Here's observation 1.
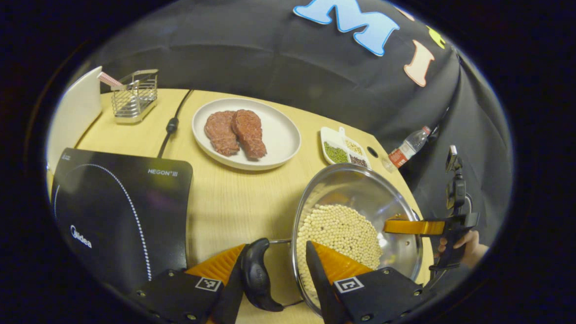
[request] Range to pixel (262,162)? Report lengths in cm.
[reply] 25.5 cm.
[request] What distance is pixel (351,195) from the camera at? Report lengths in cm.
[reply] 24.4 cm.
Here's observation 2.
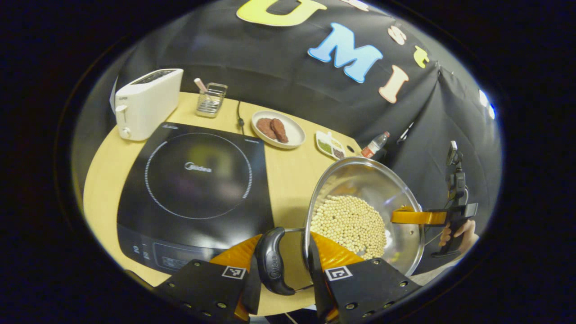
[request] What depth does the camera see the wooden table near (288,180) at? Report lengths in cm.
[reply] 38.1 cm.
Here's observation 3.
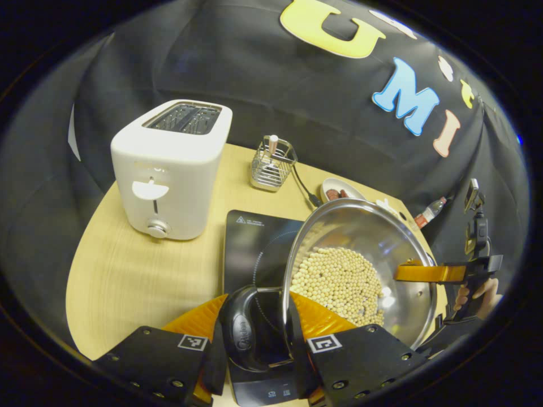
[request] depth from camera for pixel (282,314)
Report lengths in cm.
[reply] 9.5 cm.
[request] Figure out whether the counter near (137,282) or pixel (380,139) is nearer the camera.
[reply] The counter near (137,282).
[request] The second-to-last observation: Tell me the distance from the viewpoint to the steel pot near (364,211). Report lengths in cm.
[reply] 23.8 cm.
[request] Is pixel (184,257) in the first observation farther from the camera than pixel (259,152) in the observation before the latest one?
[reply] No.
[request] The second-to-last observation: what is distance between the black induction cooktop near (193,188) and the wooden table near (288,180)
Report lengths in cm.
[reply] 24.0 cm.
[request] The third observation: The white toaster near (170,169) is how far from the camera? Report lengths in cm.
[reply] 14.4 cm.
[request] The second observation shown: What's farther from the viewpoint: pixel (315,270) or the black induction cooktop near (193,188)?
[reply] The black induction cooktop near (193,188).
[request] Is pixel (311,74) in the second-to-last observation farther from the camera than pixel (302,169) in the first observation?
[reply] Yes.
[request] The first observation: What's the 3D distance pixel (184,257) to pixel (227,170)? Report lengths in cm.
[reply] 15.5 cm.
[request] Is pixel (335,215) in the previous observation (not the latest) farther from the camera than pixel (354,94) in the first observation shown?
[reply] No.
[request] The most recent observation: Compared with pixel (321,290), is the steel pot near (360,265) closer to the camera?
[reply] No.
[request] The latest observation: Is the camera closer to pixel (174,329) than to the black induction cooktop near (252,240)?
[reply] Yes.
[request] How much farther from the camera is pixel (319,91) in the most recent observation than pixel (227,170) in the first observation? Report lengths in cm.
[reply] 20.4 cm.
